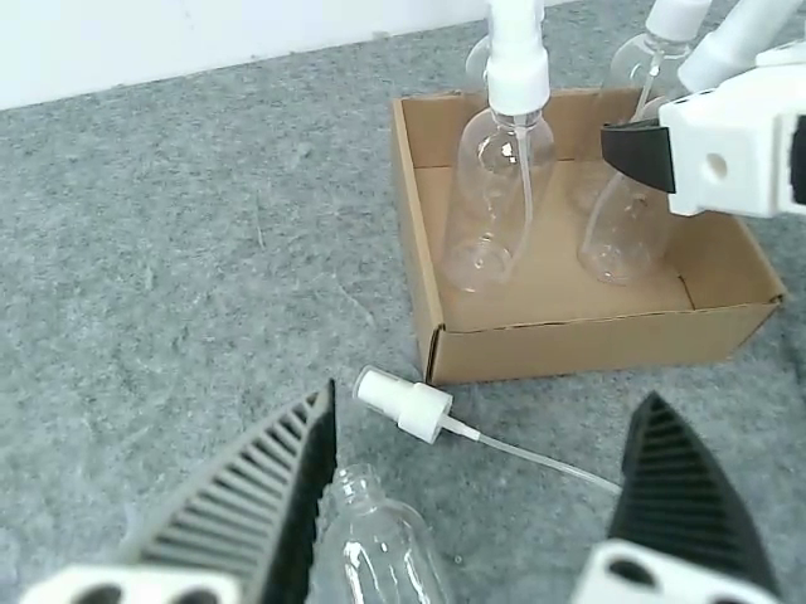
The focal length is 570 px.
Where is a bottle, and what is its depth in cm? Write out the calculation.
Pixel: (505, 156)
Edge pixels: (462, 137), (554, 157)
Size in pixels = √((554 − 462)² + (157 − 137)²) = 94 px
Real size ≈ 4.0 cm
Depth = focal length × real size / size in pixels = 570 × 4.0 / 94 = 24.3 cm
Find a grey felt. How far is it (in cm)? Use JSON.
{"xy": [160, 321], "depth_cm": 28.9}
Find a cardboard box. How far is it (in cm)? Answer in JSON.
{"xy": [544, 332], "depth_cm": 23.6}
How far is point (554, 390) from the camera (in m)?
0.270
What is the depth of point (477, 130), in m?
0.233
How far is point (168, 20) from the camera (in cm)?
38.8
